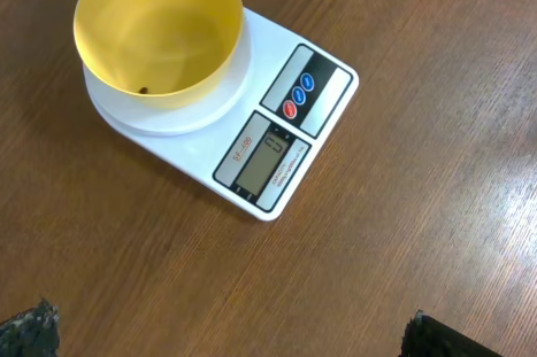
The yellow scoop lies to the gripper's left.
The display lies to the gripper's right.
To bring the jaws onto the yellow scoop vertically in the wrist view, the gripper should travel 0.06 m up.
